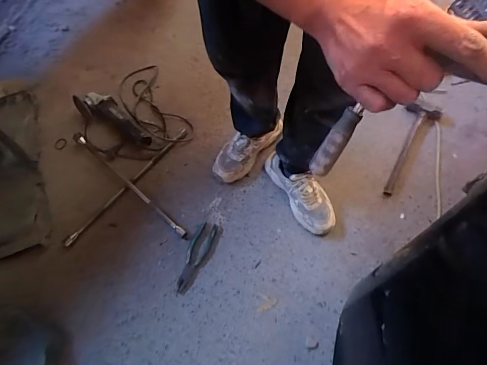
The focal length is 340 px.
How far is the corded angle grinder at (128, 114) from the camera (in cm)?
112.2
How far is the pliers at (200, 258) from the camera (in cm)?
96.8
